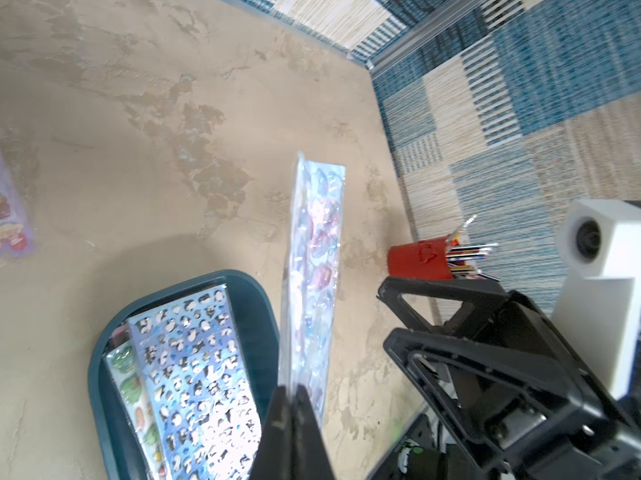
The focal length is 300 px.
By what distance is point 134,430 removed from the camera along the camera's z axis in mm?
225

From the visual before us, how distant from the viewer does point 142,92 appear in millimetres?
307

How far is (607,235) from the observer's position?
157 mm

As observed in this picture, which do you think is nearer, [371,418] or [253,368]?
[253,368]

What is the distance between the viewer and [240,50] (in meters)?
0.426

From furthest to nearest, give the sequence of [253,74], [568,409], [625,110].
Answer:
[625,110]
[253,74]
[568,409]

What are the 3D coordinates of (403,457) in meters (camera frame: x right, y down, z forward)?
(0.134, 0.337, 0.522)

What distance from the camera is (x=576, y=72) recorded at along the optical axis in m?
0.563

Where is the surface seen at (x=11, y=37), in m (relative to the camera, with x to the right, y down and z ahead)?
(-0.274, -0.168, 0.231)

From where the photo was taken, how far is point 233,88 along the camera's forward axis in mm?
401

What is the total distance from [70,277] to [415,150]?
72.5 centimetres

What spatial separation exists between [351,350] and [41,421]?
376 mm

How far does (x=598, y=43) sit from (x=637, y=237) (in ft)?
1.936

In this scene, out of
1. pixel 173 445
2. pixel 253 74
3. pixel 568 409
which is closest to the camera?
pixel 568 409

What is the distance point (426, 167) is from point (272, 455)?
75.8cm

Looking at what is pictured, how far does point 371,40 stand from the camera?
0.689 meters

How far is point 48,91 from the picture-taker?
0.244 m

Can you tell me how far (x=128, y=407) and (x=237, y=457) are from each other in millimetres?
116

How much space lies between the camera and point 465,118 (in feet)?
2.227

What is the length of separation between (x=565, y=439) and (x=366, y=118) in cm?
61.2

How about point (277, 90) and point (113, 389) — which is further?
point (277, 90)

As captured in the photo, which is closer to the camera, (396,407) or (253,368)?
(253,368)

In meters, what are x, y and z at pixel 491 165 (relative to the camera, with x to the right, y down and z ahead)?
(0.355, -0.149, 0.663)
